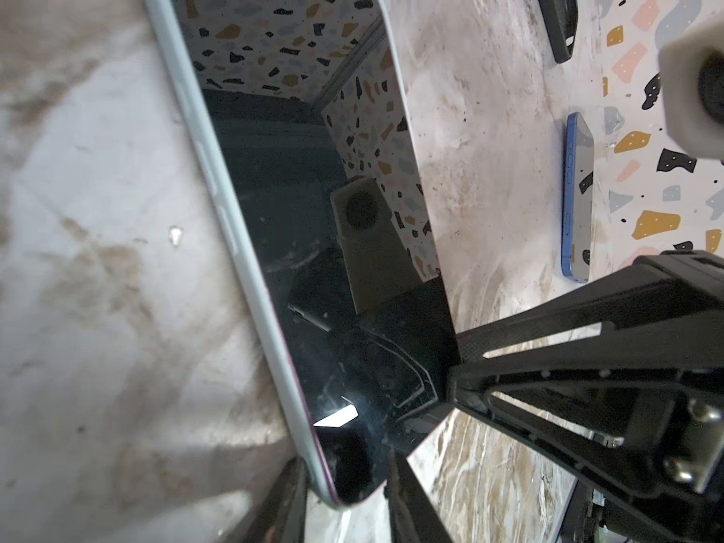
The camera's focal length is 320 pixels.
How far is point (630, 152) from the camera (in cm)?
48.5
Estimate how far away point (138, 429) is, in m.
0.070
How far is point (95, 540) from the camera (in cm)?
6.5
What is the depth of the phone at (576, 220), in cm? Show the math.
True span ≈ 14.9 cm
Endpoints: (574, 280), (581, 115)
Apparent span = √((581 − 574)² + (280 − 115)²) = 165 px
Distance from the camera = focal length × true span ÷ apparent span = 320 × 14.9 ÷ 165 = 28.9 cm
